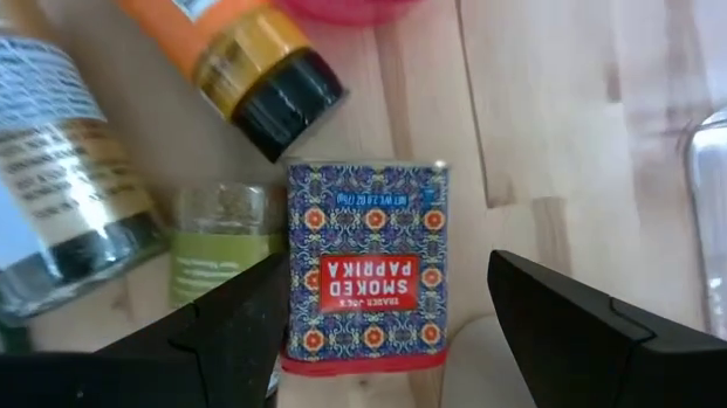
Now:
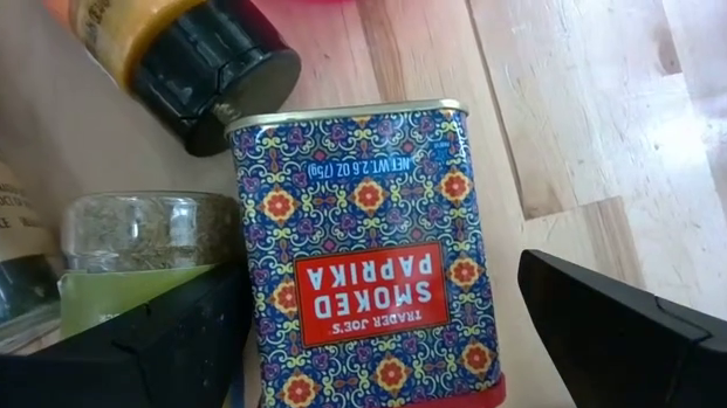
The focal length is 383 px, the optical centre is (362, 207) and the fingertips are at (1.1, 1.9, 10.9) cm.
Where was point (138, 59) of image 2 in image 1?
[243, 100]
